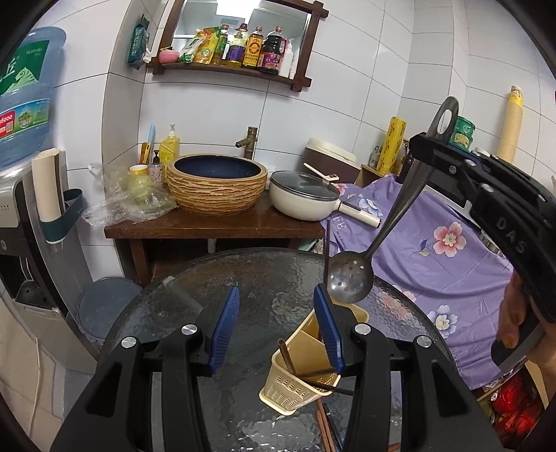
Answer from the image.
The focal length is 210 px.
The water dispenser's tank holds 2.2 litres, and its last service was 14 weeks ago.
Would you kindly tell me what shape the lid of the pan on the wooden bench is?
The lid is round and gently domed.
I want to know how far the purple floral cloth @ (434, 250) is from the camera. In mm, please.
Roughly 747 mm.
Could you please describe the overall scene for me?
This is a kitchen-like area with white tiled walls, where black gripper parts are visible around a yellowish utensil container on a dark surface. Behind it, a wooden bench holds a woven basket-like basin and a pan with a lid, with a shelf of bottles and packets above. A water dispenser stands on the left, and a floral cloth hangs on the right.
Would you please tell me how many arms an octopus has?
An octopus has eight arms.
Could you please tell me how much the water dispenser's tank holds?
2.2 litres
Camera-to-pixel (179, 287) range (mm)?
Roughly 432 mm.
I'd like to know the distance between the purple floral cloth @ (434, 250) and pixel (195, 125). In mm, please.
Roughly 1228 mm.
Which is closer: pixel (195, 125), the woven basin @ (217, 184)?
The woven basin @ (217, 184).
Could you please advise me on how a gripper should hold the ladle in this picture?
It is best to grip it firmly by its long handle and keep the bowl clear of nearby objects.
